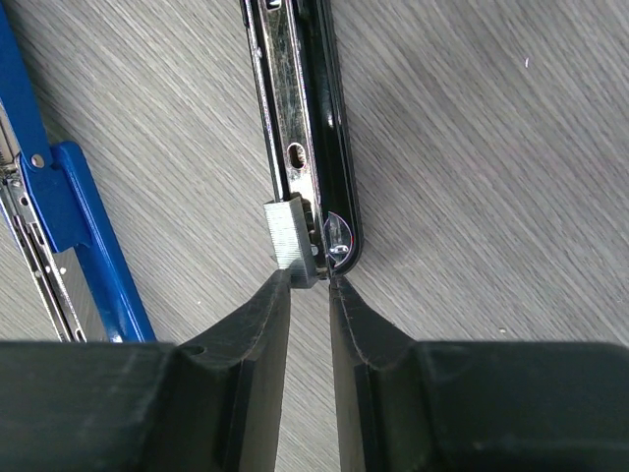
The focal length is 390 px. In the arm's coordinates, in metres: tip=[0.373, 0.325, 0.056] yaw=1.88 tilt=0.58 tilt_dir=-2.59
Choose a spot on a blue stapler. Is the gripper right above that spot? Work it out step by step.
Blue stapler: at (53, 210)
Going straight down, the gripper lands at: (308, 282)
Error right in the image ≈ -0.121 m
Error up in the image ≈ 0.019 m
Image right, in the arm's axes = (cos(yaw), sin(yaw)) = (cos(1.88), sin(1.88)) = (-0.304, 0.953)
Image up, in the arm's axes = (-sin(yaw), cos(yaw)) = (-0.953, -0.304)
Move = error right × image right + error up × image up = -0.121 × (-0.304, 0.953) + 0.019 × (-0.953, -0.304) = (0.019, -0.121) m
Goal = tip + move = (0.373, 0.325) + (0.019, -0.121) = (0.392, 0.204) m
Length of the move = √(0.019² + (-0.121)²) = 0.122 m
Lined up (within 0.02 m)? 0.122 ≥ 0.02, so no
